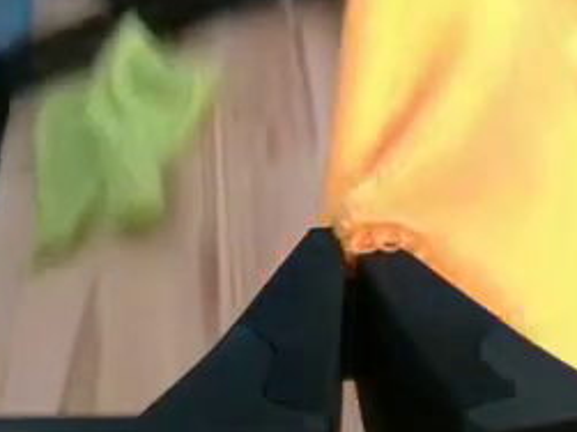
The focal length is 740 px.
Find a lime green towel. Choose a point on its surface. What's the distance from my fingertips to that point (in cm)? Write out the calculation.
Where the fingertips would meet: pixel (350, 261), depth ≈ 10.9 cm
Lime green towel: pixel (116, 118), depth ≈ 58.3 cm
Ahead = object depth - fingertip depth = 58.3 - 10.9 = 47.4 cm
Right of the fingertips ≈ -13.8 cm
Down from the fingertips ≈ -3.2 cm
Total distance = √(ahead² + right² + down²) = √(47.4² + (-13.8)² + (-3.2)²) = 49.5 cm
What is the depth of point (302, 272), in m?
0.088
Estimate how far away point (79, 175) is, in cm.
61.8
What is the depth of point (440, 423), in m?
0.062
